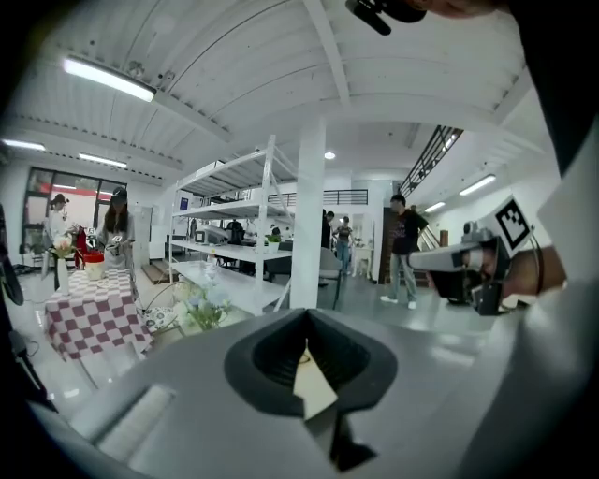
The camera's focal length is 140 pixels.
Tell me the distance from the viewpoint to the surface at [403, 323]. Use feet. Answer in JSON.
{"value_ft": 4.3}
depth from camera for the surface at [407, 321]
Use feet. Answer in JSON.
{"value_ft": 4.4}
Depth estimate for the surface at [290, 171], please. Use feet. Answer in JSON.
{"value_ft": 4.5}
